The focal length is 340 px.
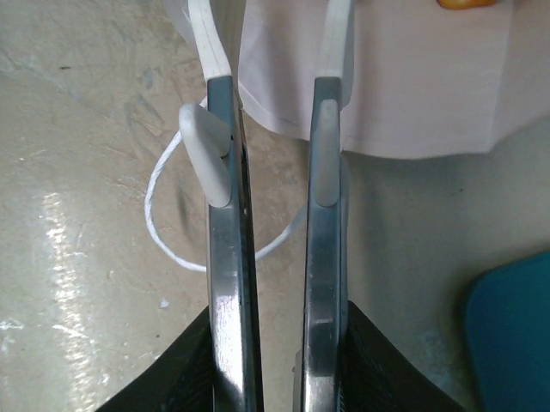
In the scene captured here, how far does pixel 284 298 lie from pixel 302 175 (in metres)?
0.08

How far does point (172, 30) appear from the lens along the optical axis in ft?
0.72

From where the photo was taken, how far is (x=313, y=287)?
0.07 m

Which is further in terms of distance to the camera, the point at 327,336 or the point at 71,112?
the point at 71,112

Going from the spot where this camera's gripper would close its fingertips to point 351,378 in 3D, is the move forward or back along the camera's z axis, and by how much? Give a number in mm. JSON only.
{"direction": "back", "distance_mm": 21}

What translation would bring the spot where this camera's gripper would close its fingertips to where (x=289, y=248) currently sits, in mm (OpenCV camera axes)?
(8, -4, 122)

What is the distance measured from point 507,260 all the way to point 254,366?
0.25 m

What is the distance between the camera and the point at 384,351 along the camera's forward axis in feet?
0.21

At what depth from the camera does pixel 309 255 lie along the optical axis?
0.246 feet

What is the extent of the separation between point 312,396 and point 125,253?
160 mm

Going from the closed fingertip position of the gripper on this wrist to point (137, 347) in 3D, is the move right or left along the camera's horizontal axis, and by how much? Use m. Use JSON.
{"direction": "left", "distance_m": 0.081}

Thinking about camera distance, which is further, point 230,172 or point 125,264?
point 125,264

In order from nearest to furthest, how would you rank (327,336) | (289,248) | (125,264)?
(327,336) < (125,264) < (289,248)

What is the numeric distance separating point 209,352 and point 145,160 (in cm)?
15.9

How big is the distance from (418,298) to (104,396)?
20.5 cm

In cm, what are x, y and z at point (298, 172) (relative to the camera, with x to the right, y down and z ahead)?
(1.6, -2.1, 22.6)

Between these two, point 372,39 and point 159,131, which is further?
point 372,39

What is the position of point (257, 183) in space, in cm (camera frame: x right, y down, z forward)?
(-1.1, -1.4, 21.9)

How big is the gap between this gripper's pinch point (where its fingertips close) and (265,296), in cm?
11.8

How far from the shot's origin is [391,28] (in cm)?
23.7

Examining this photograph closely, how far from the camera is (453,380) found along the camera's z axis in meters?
0.23

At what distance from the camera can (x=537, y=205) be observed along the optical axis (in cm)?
26.1

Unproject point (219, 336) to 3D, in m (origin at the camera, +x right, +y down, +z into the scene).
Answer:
(-0.012, 0.029, 0.073)

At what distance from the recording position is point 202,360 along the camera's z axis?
70mm

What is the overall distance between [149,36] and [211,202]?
0.19m

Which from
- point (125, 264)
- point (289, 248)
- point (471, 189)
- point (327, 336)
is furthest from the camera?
point (471, 189)

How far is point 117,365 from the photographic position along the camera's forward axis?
18.9 centimetres
